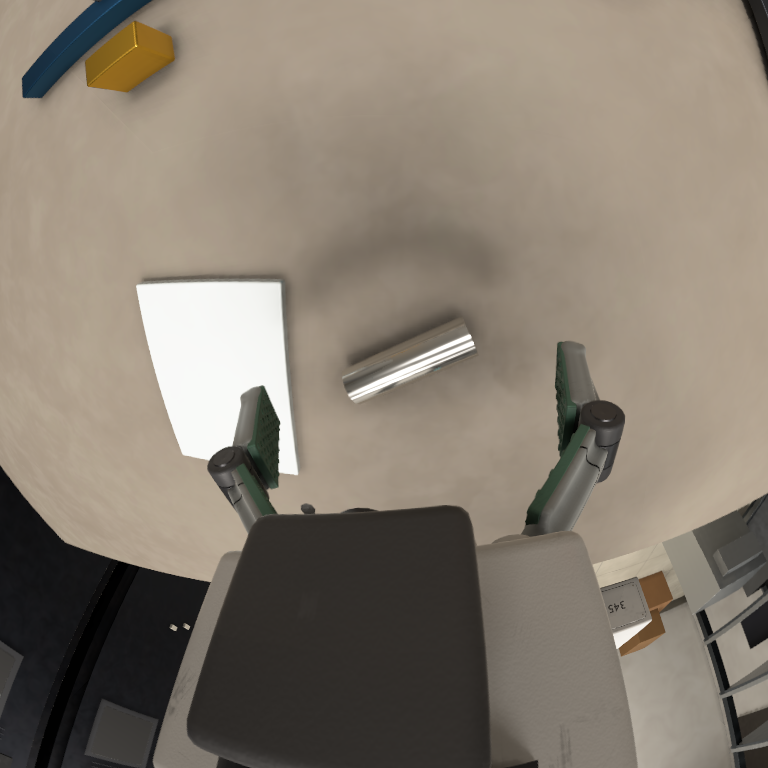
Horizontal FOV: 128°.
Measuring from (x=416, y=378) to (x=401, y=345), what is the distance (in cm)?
2.4

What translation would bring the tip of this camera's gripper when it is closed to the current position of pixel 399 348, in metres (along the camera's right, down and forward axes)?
(-0.002, -0.024, 0.066)

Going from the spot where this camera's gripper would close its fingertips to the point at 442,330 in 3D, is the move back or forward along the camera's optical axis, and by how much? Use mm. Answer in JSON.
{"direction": "forward", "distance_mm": 56}

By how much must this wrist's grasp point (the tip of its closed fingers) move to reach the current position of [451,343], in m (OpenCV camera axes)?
(0.030, -0.026, 0.051)

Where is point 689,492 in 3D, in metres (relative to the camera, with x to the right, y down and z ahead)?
(0.416, 0.148, 0.319)

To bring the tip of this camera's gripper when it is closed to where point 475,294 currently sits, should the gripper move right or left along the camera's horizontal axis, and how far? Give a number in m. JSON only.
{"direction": "right", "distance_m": 0.049}

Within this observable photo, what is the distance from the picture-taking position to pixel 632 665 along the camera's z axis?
2.244 metres

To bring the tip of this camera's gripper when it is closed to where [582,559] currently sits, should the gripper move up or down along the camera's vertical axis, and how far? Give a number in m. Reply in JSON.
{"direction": "down", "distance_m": 0.030}

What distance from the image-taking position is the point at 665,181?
0.508 feet

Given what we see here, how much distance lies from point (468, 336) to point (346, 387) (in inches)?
3.45

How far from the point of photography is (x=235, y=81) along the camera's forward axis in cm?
14.5

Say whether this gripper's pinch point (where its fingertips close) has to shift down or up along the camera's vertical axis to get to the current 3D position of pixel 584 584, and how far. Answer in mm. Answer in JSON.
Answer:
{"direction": "down", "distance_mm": 33}

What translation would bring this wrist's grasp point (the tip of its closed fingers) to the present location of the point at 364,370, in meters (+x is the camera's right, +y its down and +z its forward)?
(-0.025, -0.009, 0.070)

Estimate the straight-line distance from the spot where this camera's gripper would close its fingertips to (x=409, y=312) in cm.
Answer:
8.5

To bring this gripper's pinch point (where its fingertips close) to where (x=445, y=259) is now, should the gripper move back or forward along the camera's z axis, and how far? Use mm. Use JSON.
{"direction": "forward", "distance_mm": 49}

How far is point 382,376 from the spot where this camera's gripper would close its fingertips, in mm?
68

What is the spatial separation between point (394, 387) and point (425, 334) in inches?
1.61

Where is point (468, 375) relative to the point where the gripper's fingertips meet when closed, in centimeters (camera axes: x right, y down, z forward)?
(5.1, -0.7, 9.2)

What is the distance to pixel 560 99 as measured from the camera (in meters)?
0.141

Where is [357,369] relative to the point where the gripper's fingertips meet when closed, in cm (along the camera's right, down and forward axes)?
(-3.0, -1.0, 7.4)
